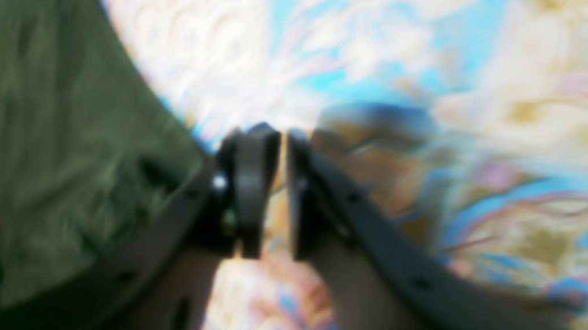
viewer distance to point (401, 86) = 12.4 cm
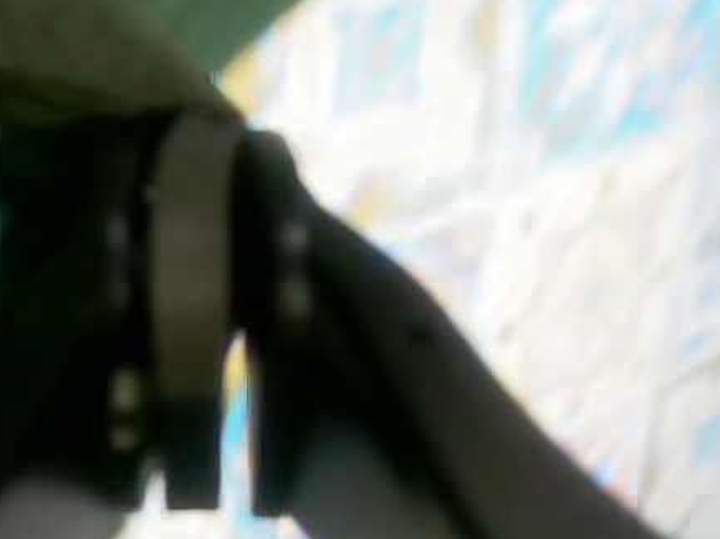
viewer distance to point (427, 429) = 7.2 cm
